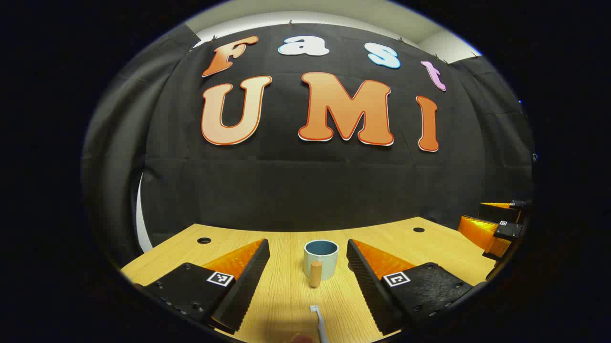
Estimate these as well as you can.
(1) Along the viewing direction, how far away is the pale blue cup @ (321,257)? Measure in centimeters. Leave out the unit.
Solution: 28.1
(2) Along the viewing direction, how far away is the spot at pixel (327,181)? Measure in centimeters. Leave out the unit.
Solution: 53.9
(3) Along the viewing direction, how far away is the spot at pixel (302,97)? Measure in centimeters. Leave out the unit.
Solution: 49.1
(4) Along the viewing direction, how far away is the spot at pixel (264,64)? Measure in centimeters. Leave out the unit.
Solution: 47.0
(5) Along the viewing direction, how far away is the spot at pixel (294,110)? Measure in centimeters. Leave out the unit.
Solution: 49.0
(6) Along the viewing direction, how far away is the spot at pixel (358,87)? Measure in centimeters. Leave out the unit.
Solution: 49.8
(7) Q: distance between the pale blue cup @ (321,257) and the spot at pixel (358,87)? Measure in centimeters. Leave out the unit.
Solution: 66.6
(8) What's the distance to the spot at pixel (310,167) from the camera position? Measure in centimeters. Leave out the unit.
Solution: 52.7
